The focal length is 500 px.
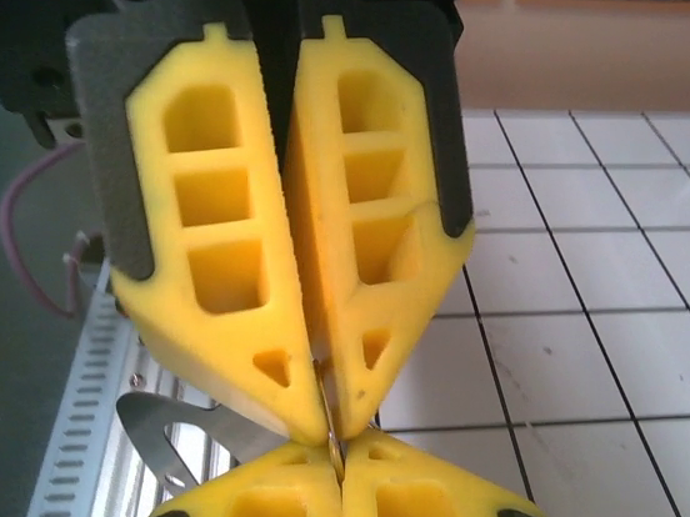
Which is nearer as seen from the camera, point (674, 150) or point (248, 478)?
point (248, 478)

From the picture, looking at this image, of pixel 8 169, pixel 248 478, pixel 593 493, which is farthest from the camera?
pixel 8 169

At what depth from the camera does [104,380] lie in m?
0.367

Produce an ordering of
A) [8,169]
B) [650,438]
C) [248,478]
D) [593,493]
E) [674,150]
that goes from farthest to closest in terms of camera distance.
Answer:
[674,150] → [8,169] → [650,438] → [593,493] → [248,478]

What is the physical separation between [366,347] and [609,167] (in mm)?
600

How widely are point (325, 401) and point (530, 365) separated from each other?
364 millimetres

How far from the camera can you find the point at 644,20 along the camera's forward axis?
2.104 ft

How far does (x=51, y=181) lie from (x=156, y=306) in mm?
520

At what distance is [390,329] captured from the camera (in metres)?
0.076

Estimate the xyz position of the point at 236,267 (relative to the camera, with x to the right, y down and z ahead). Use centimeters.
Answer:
(-1.7, 0.1, 7.6)

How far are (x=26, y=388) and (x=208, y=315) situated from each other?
375mm

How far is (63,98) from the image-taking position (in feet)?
0.339

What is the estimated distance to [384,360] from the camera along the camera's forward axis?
75 millimetres

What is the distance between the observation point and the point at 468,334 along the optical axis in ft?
1.376

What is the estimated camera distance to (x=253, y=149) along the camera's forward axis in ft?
0.239

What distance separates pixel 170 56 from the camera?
0.235 ft

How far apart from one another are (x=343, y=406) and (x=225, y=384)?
0.70 inches

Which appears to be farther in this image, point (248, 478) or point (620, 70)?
point (620, 70)

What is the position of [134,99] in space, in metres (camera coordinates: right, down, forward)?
(-0.030, -0.022, 0.069)

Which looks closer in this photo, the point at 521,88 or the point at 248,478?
the point at 248,478

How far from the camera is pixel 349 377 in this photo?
0.073 metres

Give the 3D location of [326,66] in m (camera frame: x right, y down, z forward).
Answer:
(-0.003, -0.030, 0.078)

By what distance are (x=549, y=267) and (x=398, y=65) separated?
0.437 meters
